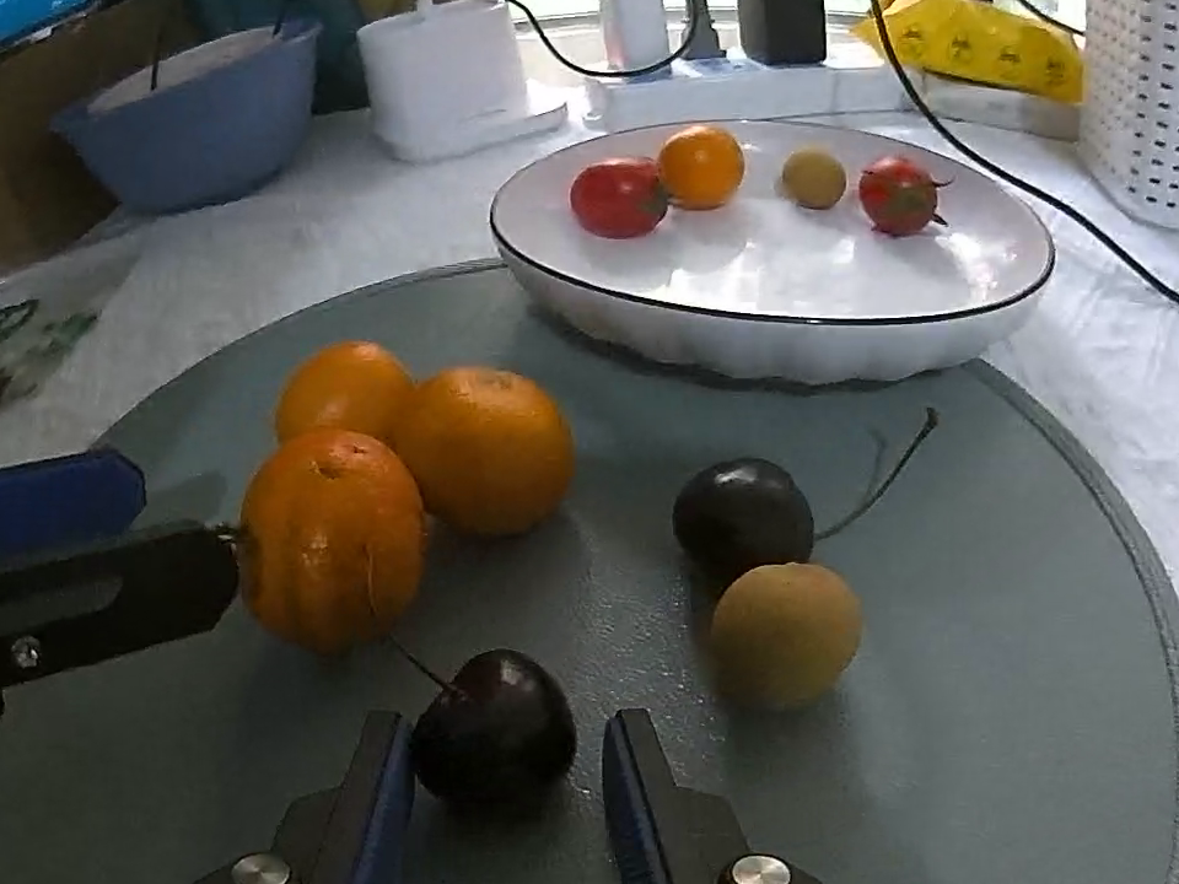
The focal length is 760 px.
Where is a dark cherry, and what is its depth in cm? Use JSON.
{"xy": [495, 744], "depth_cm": 10.9}
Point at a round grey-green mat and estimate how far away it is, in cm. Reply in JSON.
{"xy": [1008, 713], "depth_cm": 11.5}
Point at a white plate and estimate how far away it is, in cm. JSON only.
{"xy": [763, 321], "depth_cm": 14.9}
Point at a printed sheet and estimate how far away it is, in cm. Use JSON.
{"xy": [1, 333], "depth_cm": 32.3}
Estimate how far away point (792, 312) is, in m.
0.203
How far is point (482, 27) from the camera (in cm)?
35.1
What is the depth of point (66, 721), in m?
0.154
